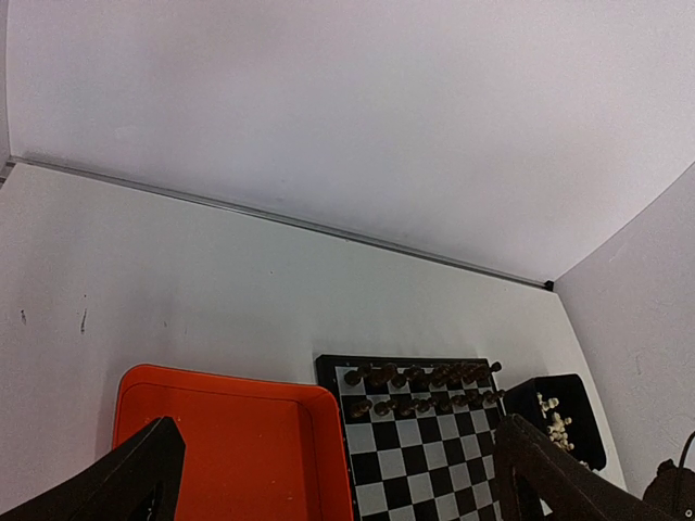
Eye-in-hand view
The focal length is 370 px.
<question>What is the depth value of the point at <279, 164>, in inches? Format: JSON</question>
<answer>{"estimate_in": 18.0}</answer>
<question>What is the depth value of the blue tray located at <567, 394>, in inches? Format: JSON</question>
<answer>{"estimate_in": 21.8}</answer>
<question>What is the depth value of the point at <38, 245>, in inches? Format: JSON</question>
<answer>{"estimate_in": 11.8}</answer>
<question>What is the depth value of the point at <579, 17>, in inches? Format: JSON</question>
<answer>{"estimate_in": 12.6}</answer>
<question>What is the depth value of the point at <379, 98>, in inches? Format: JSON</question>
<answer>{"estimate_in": 15.8}</answer>
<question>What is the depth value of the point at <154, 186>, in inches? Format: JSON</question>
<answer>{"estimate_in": 17.5}</answer>
